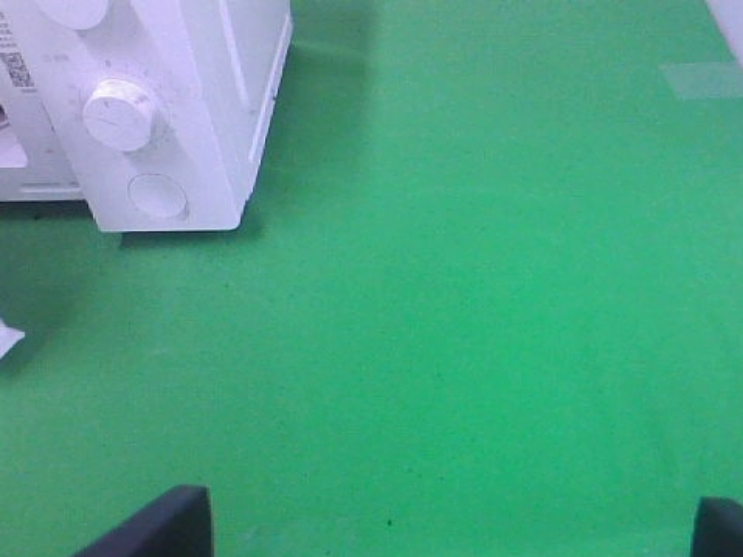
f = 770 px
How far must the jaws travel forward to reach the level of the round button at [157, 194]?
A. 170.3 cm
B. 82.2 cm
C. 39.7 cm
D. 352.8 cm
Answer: C
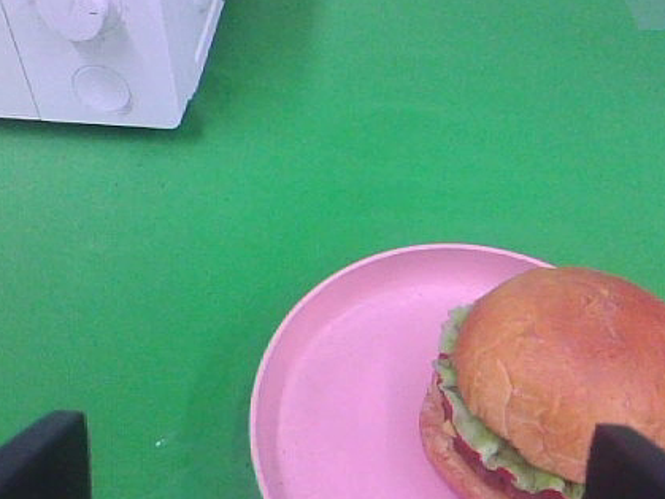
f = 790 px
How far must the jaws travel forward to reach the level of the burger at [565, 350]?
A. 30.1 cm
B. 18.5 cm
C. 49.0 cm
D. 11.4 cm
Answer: B
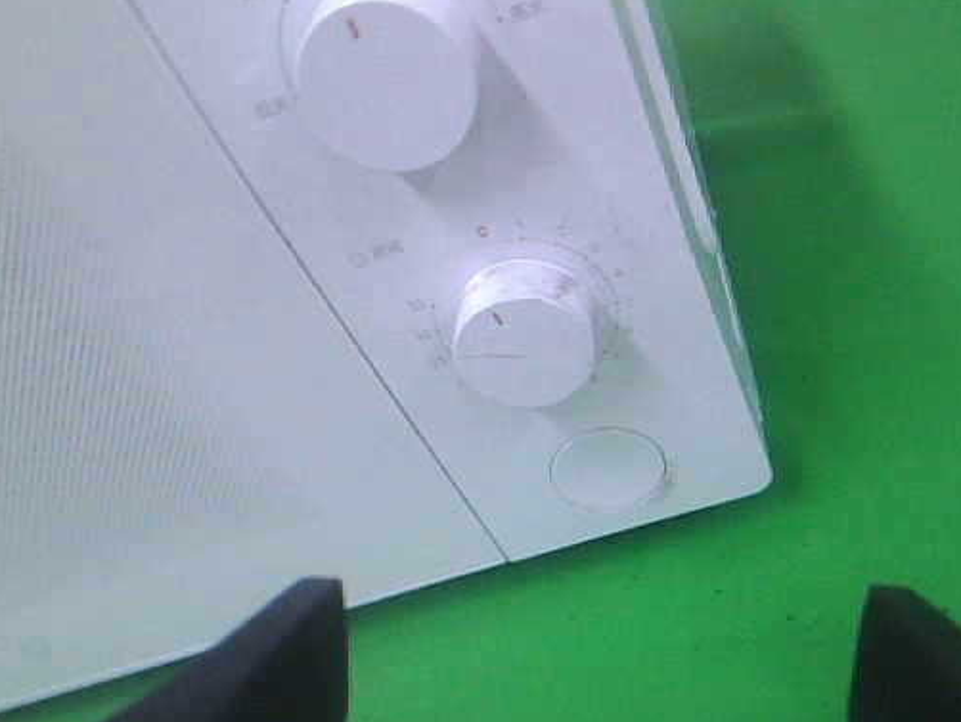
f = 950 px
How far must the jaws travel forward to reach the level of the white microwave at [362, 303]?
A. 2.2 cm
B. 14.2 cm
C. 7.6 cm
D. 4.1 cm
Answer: B
